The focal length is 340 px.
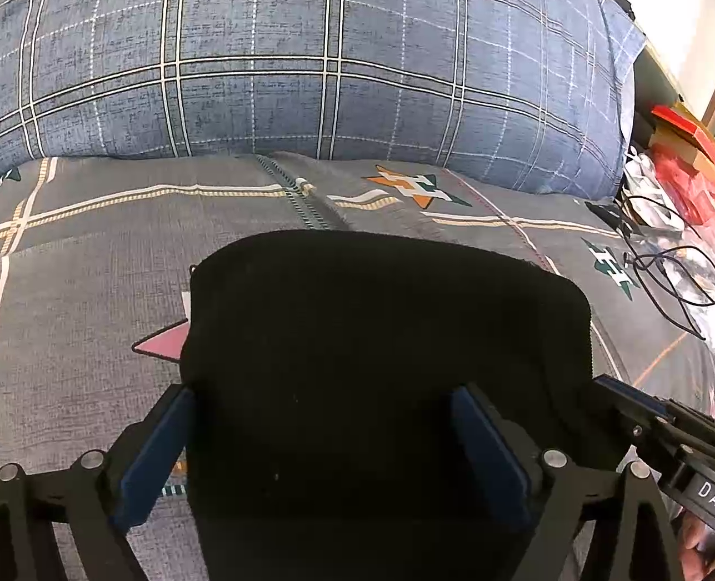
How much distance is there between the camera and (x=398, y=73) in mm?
313

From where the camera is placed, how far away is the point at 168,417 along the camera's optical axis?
0.085 meters

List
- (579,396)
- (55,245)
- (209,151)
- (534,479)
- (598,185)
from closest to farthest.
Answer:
1. (534,479)
2. (579,396)
3. (55,245)
4. (209,151)
5. (598,185)

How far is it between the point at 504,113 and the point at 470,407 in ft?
1.358

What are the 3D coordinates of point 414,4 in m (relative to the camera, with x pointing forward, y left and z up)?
(0.273, -0.071, 0.310)

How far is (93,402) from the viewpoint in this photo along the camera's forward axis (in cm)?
11.3

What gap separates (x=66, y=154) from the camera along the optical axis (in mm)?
224

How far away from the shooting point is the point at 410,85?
32.5 cm

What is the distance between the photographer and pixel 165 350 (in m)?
0.143

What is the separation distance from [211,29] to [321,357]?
0.305 metres

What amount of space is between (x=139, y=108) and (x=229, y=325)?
0.268 metres

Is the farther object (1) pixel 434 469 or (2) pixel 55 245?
(2) pixel 55 245

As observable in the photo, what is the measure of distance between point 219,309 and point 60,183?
244 mm

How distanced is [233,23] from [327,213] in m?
0.209

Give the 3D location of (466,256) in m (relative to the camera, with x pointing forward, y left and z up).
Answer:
(0.146, -0.049, 0.015)

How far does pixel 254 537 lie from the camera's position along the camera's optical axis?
3.34 inches

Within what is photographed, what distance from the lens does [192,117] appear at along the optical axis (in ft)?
0.885

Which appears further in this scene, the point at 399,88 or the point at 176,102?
the point at 399,88

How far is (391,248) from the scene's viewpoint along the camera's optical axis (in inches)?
5.45

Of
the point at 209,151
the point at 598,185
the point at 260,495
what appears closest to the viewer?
the point at 260,495

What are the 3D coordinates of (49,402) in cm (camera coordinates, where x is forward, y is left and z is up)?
(10.3, 13.9, -5.2)

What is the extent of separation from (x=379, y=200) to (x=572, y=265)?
0.686 ft

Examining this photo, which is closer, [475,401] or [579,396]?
[475,401]
